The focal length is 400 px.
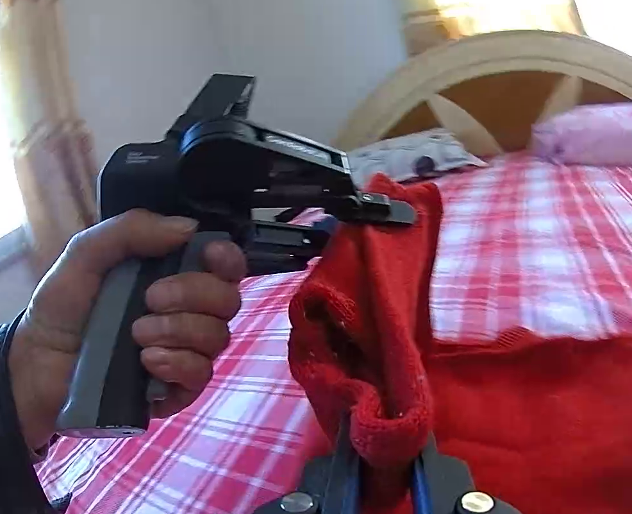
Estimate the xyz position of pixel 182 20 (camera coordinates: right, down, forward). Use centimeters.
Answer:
(-82.0, -138.6, 190.1)

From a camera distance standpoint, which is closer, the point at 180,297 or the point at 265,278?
the point at 180,297

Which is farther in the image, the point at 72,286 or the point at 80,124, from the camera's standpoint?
the point at 80,124

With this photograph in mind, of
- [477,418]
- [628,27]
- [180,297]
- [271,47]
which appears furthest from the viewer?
[271,47]

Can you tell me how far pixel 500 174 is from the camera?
108.5cm

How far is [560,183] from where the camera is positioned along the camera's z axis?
2.726 ft

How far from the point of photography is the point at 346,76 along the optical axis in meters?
1.802

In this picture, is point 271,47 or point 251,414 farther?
point 271,47

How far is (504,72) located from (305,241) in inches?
61.31

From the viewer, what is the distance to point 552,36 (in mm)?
1205

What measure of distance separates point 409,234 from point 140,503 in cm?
31.9

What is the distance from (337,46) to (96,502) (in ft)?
6.478

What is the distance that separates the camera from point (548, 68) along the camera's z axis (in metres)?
1.267

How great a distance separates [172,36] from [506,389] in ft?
7.584

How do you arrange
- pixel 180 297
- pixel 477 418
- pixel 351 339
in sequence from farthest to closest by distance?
pixel 477 418
pixel 180 297
pixel 351 339

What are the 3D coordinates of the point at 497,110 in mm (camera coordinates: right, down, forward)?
(726, -650, 1458)

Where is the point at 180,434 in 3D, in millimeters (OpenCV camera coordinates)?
(-148, 177, 365)

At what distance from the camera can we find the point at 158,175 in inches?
6.44

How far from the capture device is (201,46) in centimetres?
202.4

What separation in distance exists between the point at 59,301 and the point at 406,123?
1743 mm

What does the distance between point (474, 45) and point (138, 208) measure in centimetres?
167.1

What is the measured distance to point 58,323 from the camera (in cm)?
14.9

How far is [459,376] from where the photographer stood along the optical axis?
11.48 inches
